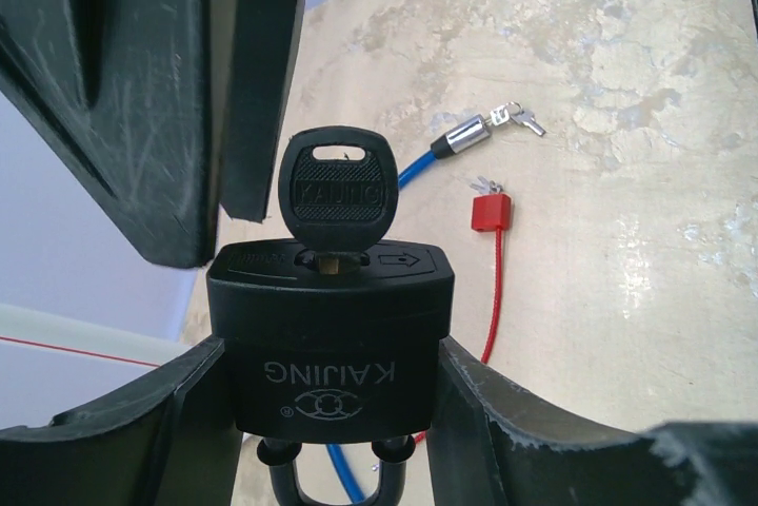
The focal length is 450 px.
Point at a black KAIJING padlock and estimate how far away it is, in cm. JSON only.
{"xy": [333, 334], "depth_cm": 9.9}
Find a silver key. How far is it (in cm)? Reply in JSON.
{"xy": [522, 118], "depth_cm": 44.8}
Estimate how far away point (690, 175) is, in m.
0.341
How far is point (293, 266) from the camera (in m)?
0.107
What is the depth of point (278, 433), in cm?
11.2
